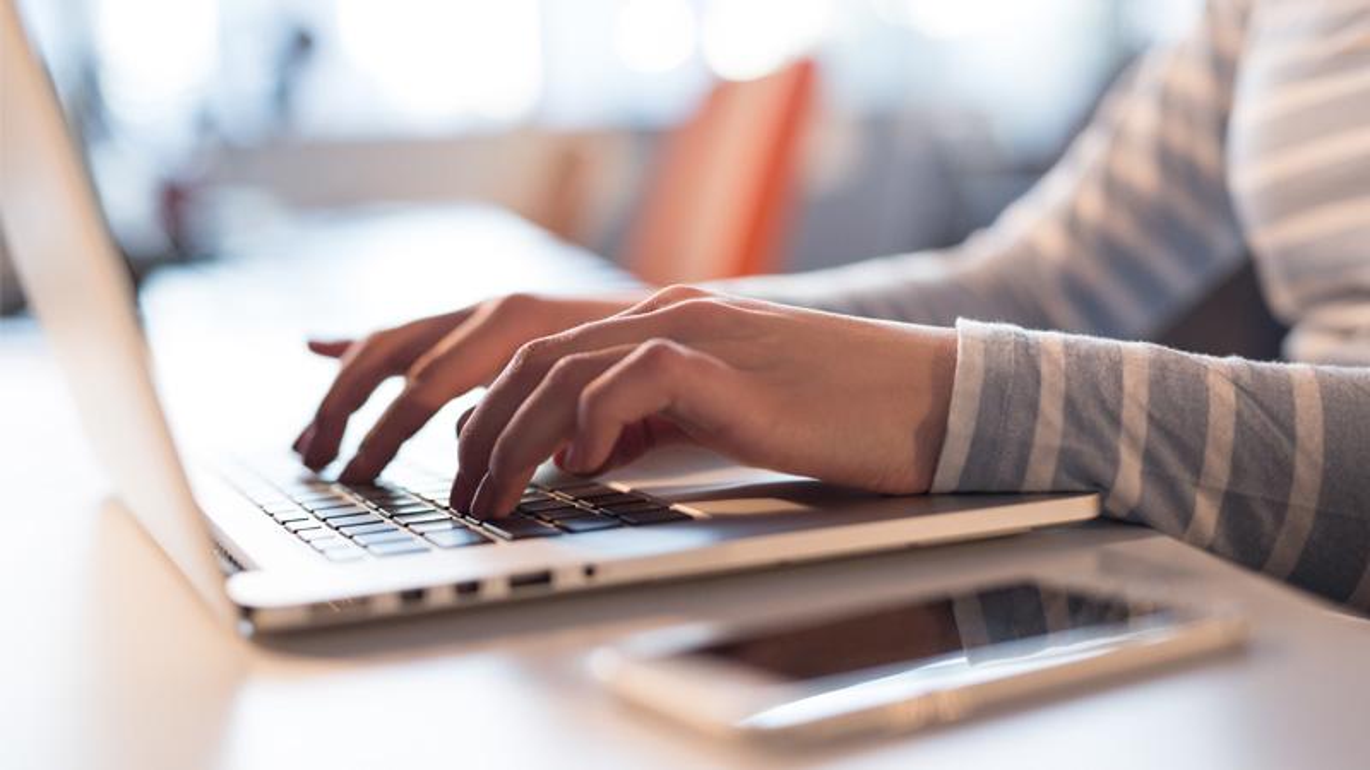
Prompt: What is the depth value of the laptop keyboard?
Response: ~24.2 inches

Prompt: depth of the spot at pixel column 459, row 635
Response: ~21.2 inches

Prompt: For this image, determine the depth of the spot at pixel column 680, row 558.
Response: ~22.1 inches

